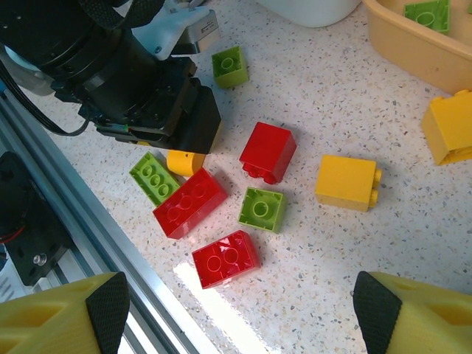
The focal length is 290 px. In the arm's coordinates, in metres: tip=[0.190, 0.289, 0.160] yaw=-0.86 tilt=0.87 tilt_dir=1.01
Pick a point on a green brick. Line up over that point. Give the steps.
Green brick: at (262, 210)
Going straight down, the gripper lands at: (305, 287)
Error right in the picture: about -0.027 m
Error up in the picture: about 0.060 m
Picture right, in the arm's axes = (cos(yaw), sin(yaw)) = (cos(-0.86), sin(-0.86)) = (0.652, -0.758)
Picture up, in the arm's axes = (-sin(yaw), cos(yaw)) = (0.758, 0.652)
Move = error right * picture right + error up * picture up = -0.027 * (0.652, -0.758) + 0.060 * (0.758, 0.652) = (0.028, 0.060) m
Target = tip + move = (0.190, 0.289) + (0.028, 0.060) = (0.218, 0.349) m
Distance to move = sqrt(0.028^2 + 0.060^2) = 0.066 m
Lined up before moving (within 0.02 m)? 0.066 >= 0.02, so no
